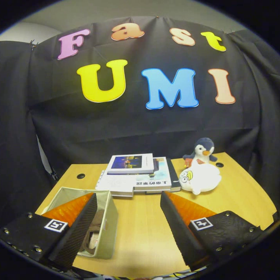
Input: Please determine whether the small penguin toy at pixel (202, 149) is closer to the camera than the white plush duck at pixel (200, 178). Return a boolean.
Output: false
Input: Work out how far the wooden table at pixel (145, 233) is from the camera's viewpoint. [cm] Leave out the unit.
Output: 33
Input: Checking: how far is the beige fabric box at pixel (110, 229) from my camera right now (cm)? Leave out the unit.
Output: 28
